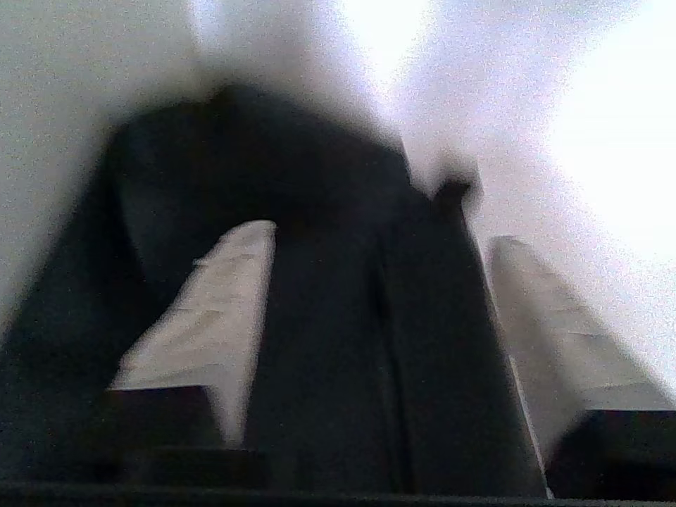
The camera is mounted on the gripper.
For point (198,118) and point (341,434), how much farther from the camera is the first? 7.5 cm
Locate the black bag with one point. (322,281)
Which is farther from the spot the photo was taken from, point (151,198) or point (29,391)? point (151,198)
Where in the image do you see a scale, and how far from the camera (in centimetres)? I can't see the scale here.
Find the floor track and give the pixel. This photo doesn't show any floor track.
